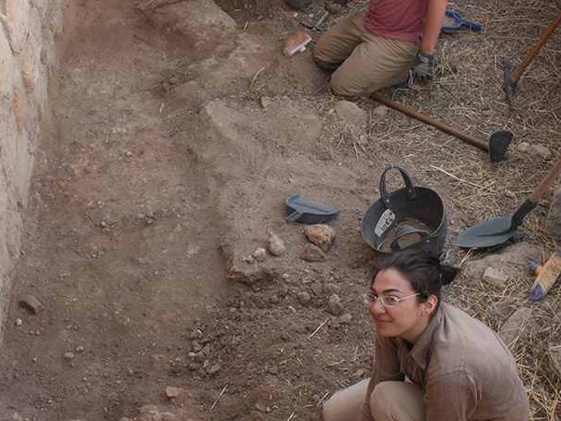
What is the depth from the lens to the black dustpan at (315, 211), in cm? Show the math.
Opposite edges: (286, 205), (339, 208)
True size across the line of sight ≈ 27.8 cm
Size in the image = √((339 - 286)² + (208 - 205)²) = 53 px
Focal length ≈ 750 px
Distance from the camera = focal length × true size / size in the image = 750 × 27.8 / 53 = 393.4 cm
